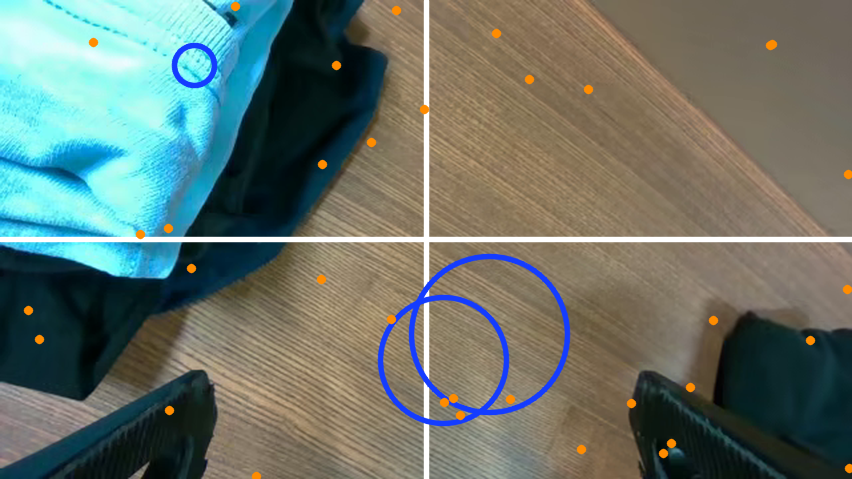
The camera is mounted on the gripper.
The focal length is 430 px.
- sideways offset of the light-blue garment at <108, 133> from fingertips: left 3.1 inches
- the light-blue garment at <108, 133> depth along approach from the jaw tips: 1.5 inches
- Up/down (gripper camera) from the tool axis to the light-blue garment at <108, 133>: up
